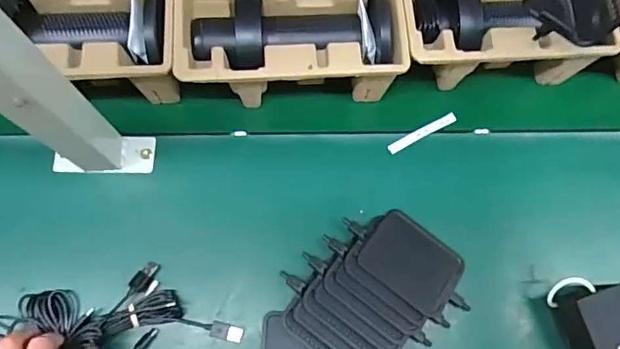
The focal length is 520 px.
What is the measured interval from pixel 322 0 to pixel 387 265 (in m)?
0.28

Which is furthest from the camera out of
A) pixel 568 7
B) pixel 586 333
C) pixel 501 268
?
pixel 501 268

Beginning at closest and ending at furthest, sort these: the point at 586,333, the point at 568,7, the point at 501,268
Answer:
the point at 586,333 → the point at 568,7 → the point at 501,268

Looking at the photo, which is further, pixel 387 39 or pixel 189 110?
pixel 189 110

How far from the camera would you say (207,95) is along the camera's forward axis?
2.016 feet

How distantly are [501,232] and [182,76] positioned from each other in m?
0.41

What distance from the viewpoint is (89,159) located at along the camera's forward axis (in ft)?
1.70

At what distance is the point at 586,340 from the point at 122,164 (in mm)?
493

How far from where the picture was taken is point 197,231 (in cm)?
57.1

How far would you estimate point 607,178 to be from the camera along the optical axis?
0.57 metres

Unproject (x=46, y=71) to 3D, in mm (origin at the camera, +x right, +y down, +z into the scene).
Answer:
(-192, -76, 397)

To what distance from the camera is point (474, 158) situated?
639 millimetres

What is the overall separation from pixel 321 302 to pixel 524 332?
261 mm

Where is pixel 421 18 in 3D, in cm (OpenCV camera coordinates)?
(11.4, -15.9, 52.0)

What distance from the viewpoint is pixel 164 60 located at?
0.49 m

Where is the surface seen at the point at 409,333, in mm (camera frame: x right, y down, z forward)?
(98, 156, 516)

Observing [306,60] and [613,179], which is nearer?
[306,60]

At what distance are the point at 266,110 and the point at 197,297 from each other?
9.08 inches

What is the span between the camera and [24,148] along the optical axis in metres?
0.56

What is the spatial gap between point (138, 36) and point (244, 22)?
10.1 centimetres

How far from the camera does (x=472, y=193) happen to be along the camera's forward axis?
0.64 m

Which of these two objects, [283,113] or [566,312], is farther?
[283,113]

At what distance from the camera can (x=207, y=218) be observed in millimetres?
576
